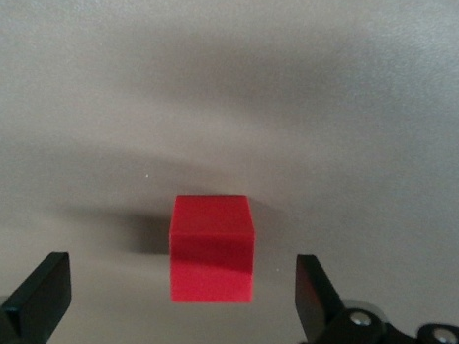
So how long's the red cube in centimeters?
4.6 cm
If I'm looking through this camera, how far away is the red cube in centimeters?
14.8 cm
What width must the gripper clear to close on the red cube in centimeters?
3.3 cm
